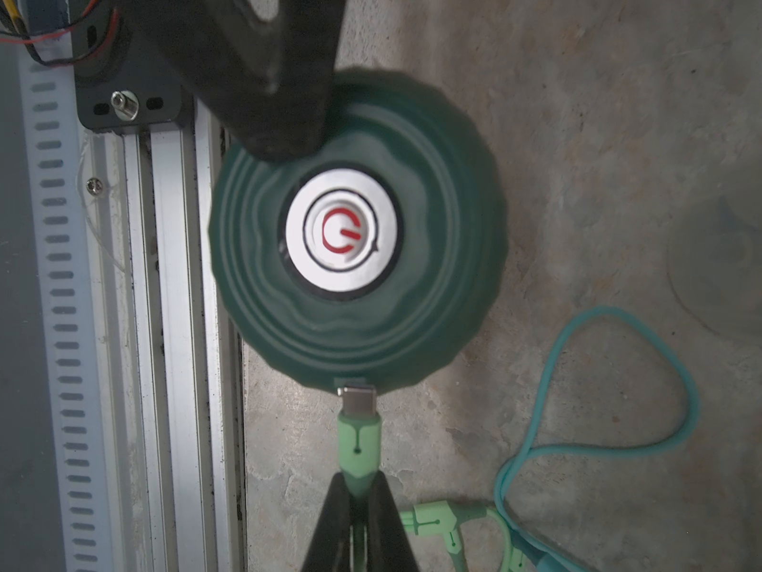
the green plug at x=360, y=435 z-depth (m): 0.079
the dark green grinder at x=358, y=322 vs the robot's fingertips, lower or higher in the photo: higher
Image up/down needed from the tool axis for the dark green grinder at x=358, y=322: up
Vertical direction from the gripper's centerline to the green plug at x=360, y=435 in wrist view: up
